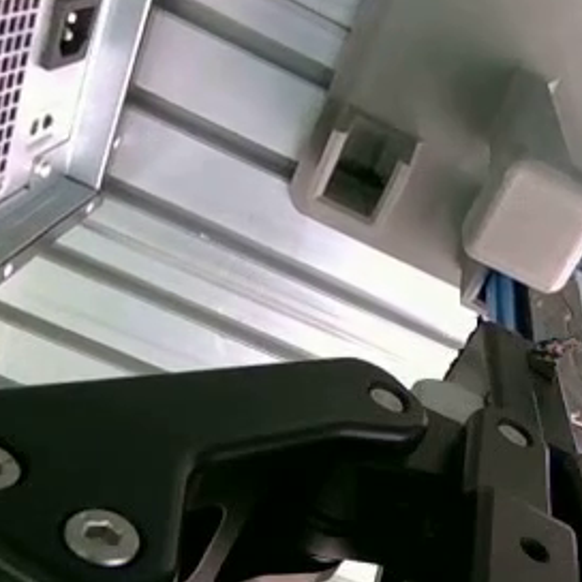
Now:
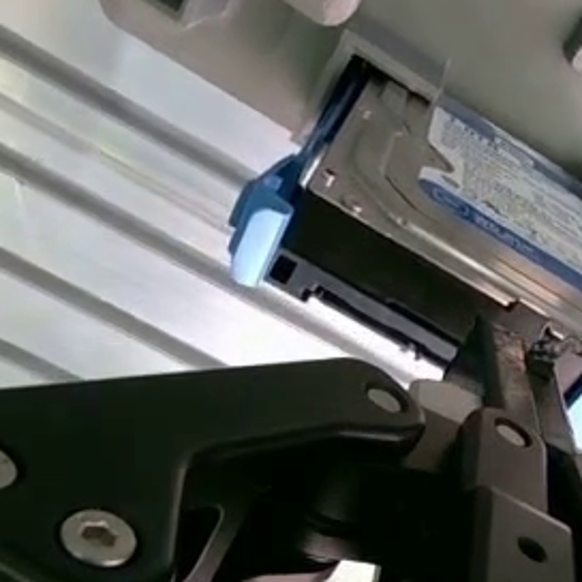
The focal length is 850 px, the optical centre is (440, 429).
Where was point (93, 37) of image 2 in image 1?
[283, 223]
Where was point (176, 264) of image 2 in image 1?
hidden
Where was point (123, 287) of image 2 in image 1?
hidden
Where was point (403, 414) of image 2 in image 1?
on the gripper
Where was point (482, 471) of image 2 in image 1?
on the gripper
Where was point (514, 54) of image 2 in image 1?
out of view
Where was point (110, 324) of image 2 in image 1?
hidden
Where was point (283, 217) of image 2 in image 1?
hidden
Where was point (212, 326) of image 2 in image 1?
hidden
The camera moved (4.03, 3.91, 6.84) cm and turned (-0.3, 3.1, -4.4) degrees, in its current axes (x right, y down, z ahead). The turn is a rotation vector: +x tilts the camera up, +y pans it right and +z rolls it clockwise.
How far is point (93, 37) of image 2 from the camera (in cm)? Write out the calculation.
Same point in image 1: (283, 223)
Lens distortion: small
Without the rotation = (283, 223) rotated by (0.3, -3.1, 4.4) degrees = (251, 203)
Parallax in y = 203 − 37 = 166 px
Pixels from centre = 203 − 429 = -226 px
Depth = (focal length × move down − pixels from centre × move ahead) / parallax = (850 × 3.91 − (-226) × 6.84) / 166 = (3323.5 − (-1545.84)) / 166 = 4869.34 / 166 = 29.3 cm
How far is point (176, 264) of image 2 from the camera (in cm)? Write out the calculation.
Same point in image 1: hidden, so can't triangulate
Depth by eye ≈ 33.3 cm
